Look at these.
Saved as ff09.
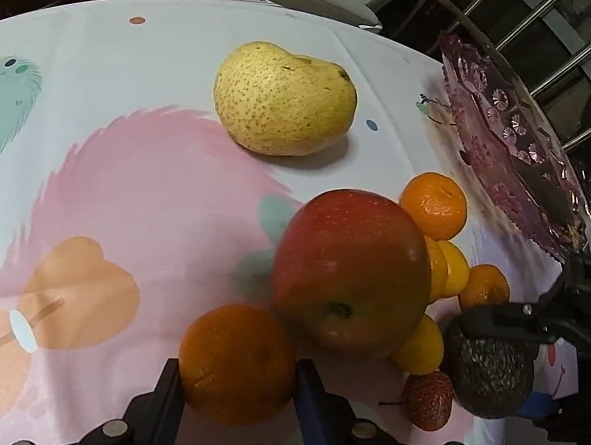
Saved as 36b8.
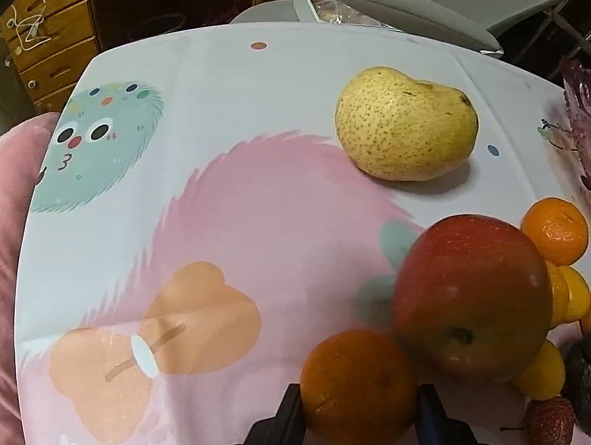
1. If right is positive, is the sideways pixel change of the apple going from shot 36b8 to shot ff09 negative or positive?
Negative
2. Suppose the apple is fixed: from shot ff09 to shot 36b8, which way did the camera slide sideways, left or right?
Left
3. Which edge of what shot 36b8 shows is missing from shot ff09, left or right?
Left
